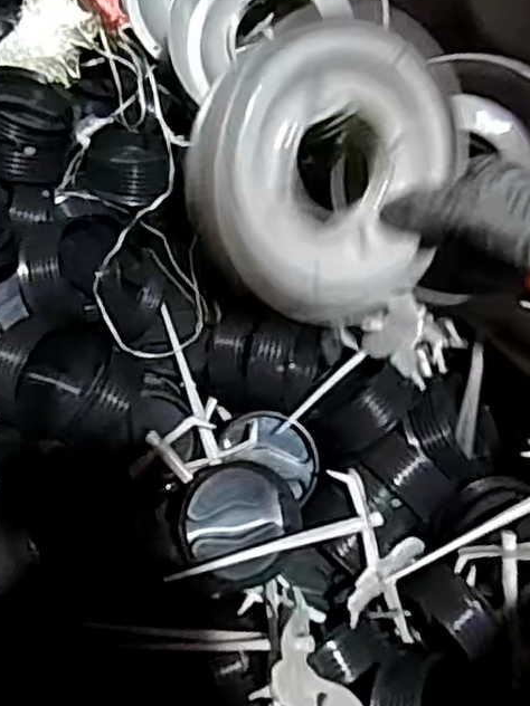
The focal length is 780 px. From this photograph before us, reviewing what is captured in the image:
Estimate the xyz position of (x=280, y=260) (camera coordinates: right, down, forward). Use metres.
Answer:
(0.008, -0.050, 0.419)

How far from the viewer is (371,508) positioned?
0.483 m

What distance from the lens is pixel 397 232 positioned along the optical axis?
468 millimetres

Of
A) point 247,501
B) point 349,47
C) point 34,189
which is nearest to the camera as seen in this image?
point 349,47

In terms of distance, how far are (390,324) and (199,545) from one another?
0.181 m

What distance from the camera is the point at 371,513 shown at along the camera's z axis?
46.9 cm

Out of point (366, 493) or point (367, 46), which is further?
point (366, 493)

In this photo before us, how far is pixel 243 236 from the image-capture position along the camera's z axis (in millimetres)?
406

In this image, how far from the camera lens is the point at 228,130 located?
1.294 feet

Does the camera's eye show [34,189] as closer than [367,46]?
No

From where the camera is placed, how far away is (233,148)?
393mm

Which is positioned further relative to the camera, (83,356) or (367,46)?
(83,356)

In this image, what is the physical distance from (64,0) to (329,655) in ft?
1.506

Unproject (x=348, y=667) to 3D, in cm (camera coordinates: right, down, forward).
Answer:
(4.8, 18.2, 47.4)

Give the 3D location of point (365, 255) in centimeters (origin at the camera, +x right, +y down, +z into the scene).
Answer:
(5.8, -5.7, 45.5)

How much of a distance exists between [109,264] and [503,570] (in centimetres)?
30.8

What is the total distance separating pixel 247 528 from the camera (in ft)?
1.542

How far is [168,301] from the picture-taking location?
51.3 centimetres

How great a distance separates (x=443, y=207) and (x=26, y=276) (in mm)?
248

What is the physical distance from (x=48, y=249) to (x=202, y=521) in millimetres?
182

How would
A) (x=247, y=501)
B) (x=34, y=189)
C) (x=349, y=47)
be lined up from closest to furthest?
(x=349, y=47), (x=247, y=501), (x=34, y=189)

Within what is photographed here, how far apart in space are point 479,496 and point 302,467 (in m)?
0.111

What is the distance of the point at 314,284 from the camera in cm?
42.8
